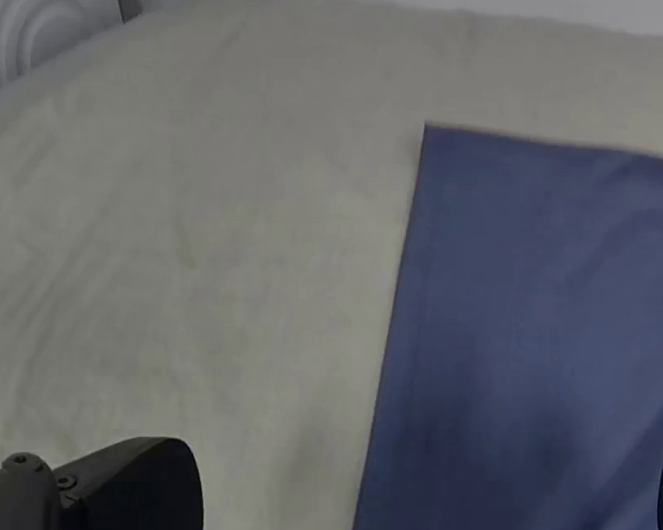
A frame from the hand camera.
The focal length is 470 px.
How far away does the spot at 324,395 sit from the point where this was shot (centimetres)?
27.2 centimetres

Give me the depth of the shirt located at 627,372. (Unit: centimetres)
25.0 centimetres

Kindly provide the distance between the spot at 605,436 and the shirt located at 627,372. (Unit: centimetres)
5.1 centimetres

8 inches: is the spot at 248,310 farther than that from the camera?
Yes

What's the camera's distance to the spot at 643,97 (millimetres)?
519 millimetres

